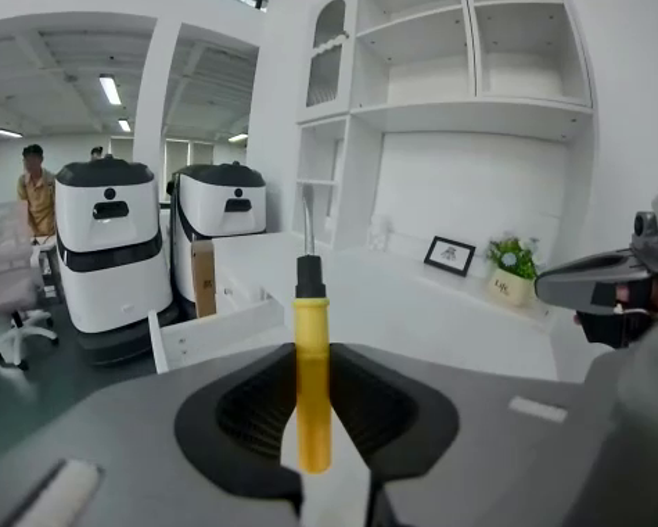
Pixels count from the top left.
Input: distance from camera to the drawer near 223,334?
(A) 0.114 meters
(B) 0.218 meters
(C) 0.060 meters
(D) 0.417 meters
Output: D
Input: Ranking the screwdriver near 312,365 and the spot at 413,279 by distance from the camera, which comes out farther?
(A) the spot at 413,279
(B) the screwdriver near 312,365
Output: A
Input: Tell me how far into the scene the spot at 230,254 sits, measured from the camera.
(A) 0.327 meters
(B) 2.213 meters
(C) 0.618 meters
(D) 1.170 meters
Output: C
